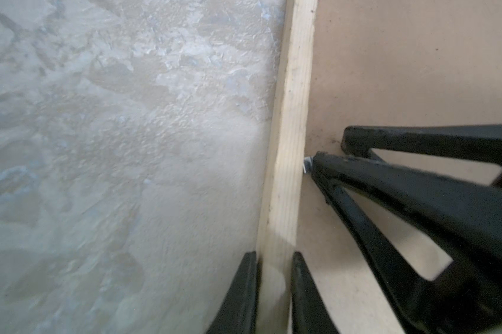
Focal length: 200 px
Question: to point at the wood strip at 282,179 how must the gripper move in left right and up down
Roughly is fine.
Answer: 1 cm right; 3 cm up.

